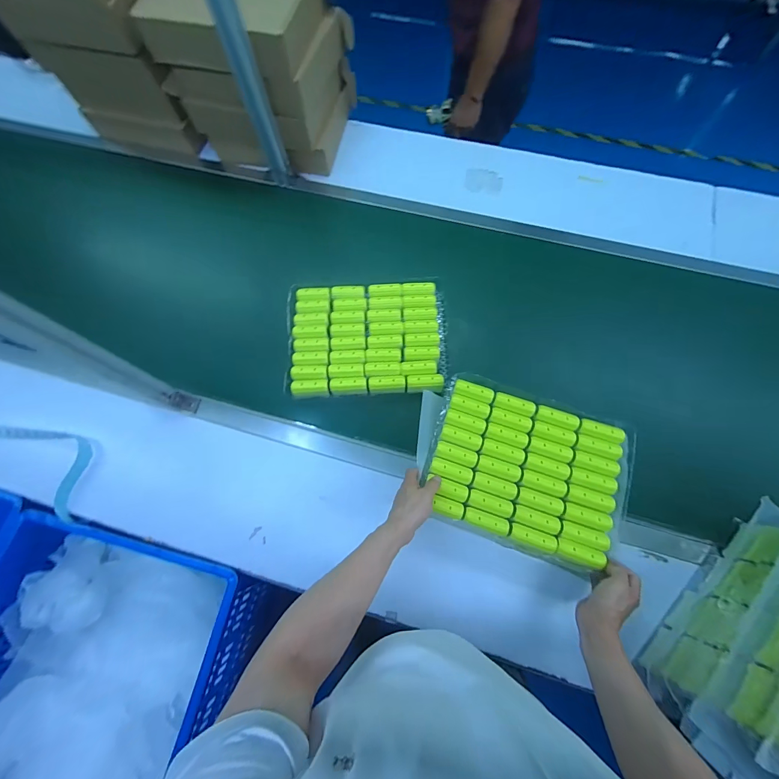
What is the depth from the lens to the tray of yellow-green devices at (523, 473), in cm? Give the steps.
Edge pixels: (417, 434), (625, 507)
True span across the line of sight: about 39.8 cm
Span in the image = sqrt((625 - 417)^2 + (507 - 434)^2) = 220 px
Focal length: about 360 px
Depth = focal length * true span / span in the image = 360 * 39.8 / 220 = 65.1 cm
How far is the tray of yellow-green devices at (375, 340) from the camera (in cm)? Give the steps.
Edge pixels: (289, 340), (443, 340)
True span across the line of sight: about 34.7 cm
Span in the image = 443 - 289 = 154 px
Depth = focal length * true span / span in the image = 360 * 34.7 / 154 = 81.1 cm
